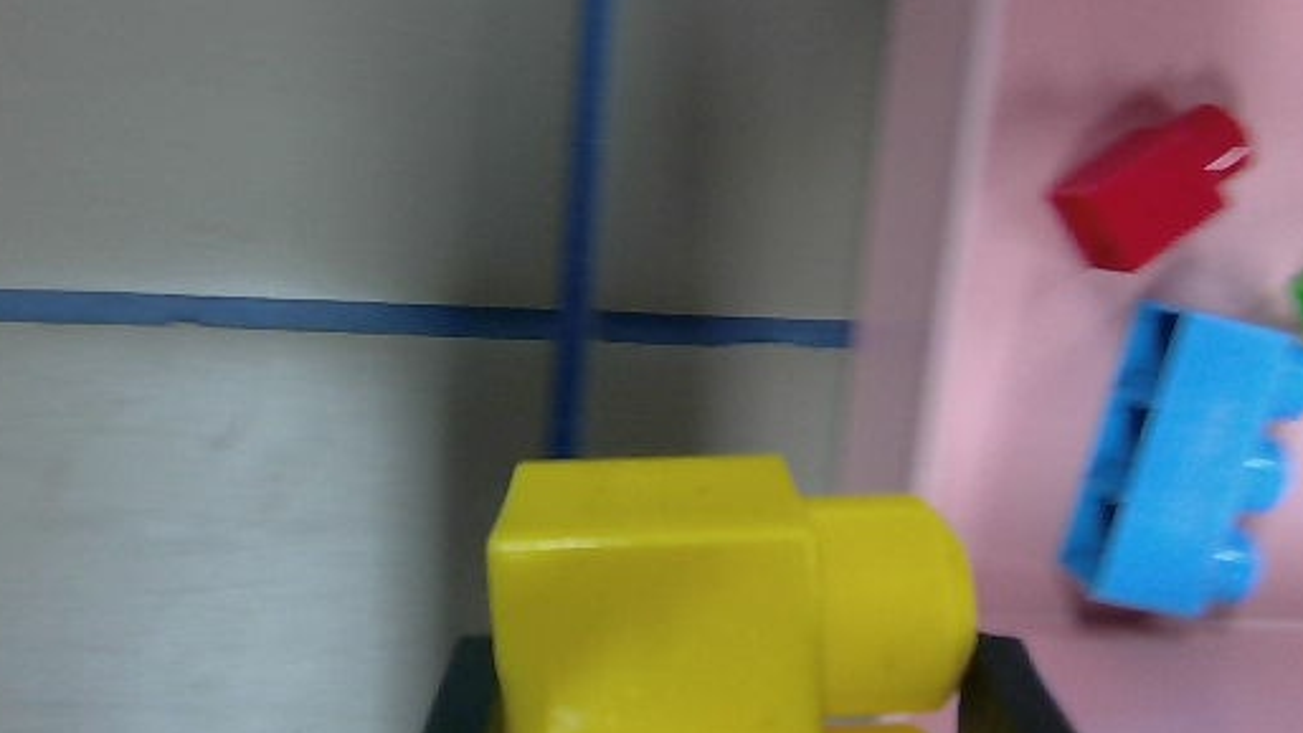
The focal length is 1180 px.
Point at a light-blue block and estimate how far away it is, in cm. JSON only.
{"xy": [1190, 460], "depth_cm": 36.6}
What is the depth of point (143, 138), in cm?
36.0
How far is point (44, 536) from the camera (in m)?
0.368
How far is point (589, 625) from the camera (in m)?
0.135
